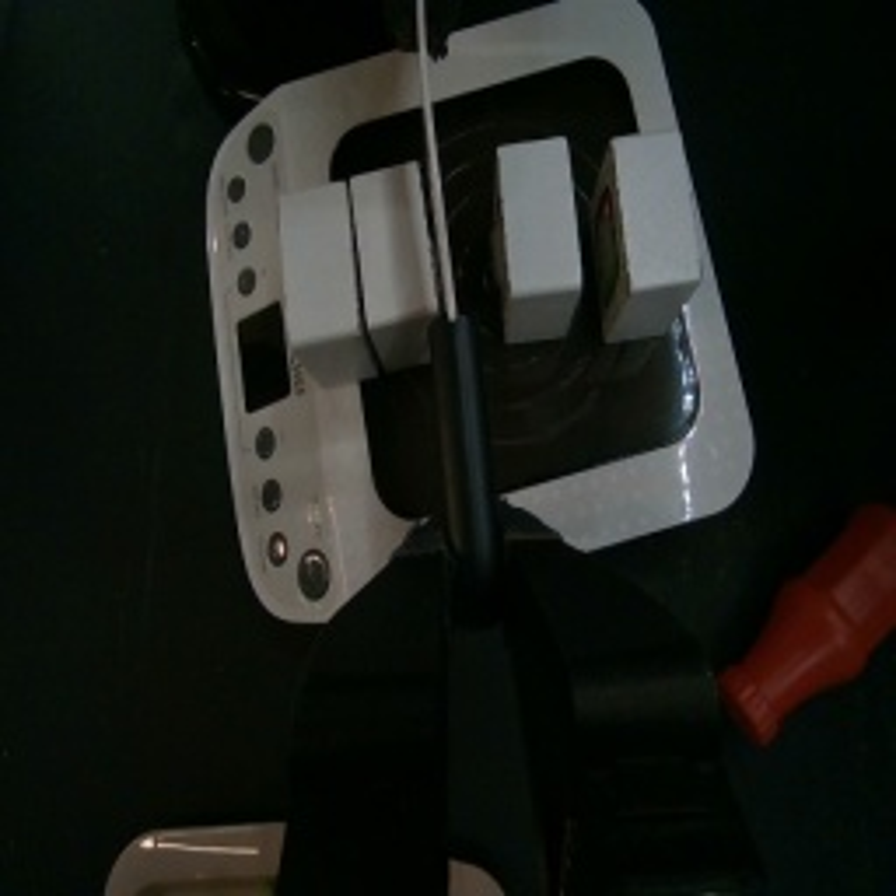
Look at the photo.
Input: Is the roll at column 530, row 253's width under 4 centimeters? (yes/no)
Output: yes
